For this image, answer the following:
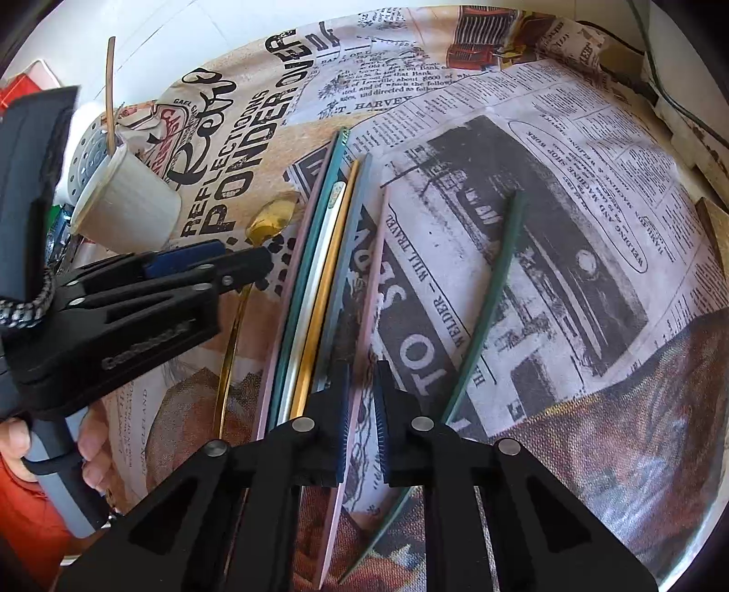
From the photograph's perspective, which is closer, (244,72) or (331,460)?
(331,460)

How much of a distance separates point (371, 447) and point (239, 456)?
6.9 centimetres

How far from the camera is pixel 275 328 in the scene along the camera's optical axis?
0.149 meters

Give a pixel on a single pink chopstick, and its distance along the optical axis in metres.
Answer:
(374, 273), 0.142 metres

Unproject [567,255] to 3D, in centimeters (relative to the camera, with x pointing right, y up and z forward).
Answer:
(10.8, 2.3, 11.4)

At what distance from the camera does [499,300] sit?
0.389 feet

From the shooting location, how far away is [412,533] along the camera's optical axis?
97 mm

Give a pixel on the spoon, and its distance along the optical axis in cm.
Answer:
[269,219], 17.1 cm

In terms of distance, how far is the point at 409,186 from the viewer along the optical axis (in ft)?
0.494

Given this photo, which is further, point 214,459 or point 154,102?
point 154,102

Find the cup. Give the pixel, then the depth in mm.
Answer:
[128,214], 167 mm

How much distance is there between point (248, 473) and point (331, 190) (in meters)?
0.155

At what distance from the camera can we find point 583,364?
3.82 inches

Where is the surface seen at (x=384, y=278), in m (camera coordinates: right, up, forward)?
(0.014, 0.011, 0.139)

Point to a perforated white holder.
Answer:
(89, 155)

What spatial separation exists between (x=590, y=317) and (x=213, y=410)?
0.706 feet

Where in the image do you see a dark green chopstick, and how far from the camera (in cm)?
(492, 292), 12.0 cm

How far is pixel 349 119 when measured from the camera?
189 mm

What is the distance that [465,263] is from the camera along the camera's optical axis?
0.423ft

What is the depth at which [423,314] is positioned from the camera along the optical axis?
0.422 ft

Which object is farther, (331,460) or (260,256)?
(260,256)

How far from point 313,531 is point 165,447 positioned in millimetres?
126
